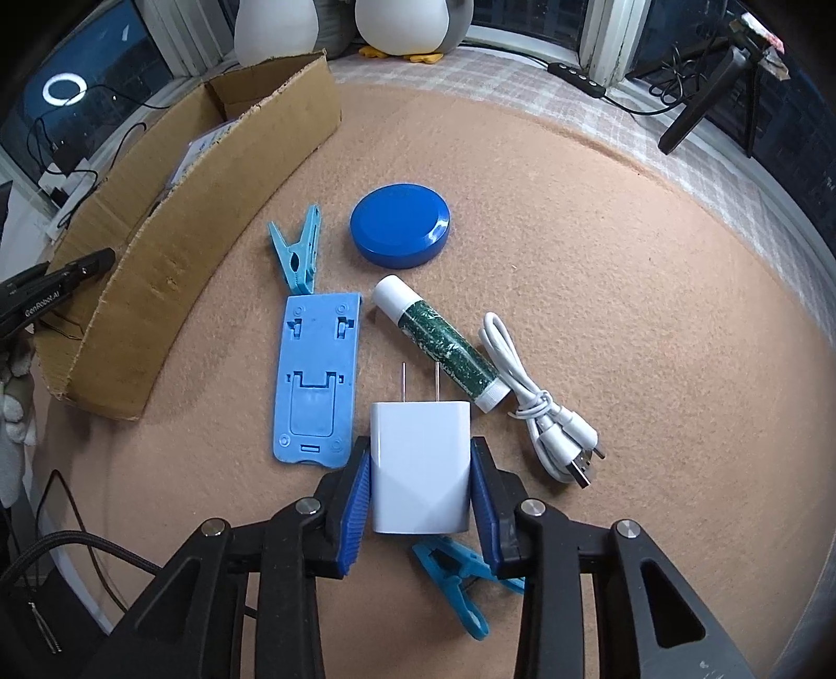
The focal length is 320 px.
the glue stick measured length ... 7cm.
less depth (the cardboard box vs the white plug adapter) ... The white plug adapter.
